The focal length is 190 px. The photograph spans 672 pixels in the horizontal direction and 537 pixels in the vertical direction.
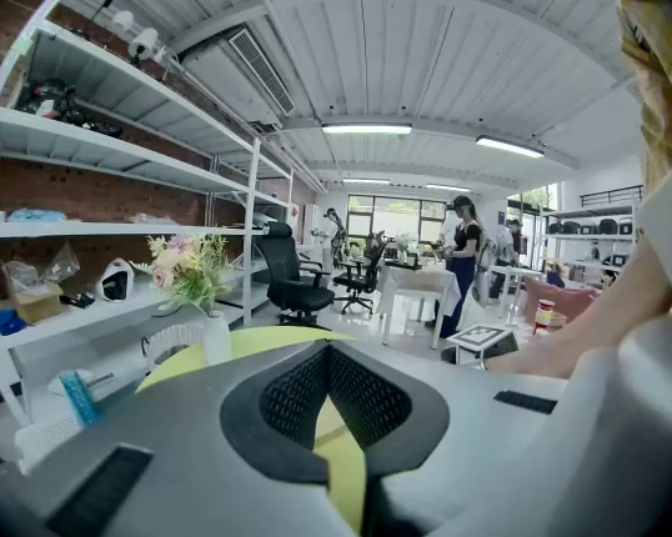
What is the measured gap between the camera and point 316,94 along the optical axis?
1989 millimetres

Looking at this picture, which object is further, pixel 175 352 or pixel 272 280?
pixel 272 280

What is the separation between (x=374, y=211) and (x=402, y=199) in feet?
3.123

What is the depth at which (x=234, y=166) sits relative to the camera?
7.242 ft

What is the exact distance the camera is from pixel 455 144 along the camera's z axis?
9.667 feet

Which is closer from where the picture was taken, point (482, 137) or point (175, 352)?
point (175, 352)

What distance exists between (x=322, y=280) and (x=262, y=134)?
2578 millimetres

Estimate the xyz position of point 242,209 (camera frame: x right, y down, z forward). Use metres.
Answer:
(-1.432, -0.903, 2.620)

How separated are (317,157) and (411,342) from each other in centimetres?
463.8

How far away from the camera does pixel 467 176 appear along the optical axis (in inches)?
166.07

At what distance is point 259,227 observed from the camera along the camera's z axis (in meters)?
2.206

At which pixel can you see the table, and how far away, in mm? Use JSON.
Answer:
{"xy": [194, 357], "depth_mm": 384}

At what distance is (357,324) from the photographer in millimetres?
2355

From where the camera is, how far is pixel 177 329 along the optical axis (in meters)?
1.011

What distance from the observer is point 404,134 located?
115.42 inches

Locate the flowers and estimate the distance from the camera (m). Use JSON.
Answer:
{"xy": [194, 264], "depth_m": 0.301}

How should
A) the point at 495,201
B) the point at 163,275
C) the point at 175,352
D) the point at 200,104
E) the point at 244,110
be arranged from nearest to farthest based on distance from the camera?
the point at 163,275 → the point at 175,352 → the point at 200,104 → the point at 244,110 → the point at 495,201

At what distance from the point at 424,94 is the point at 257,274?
361.0 cm

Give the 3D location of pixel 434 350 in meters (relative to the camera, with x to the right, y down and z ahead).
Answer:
(1.026, 0.868, 1.812)
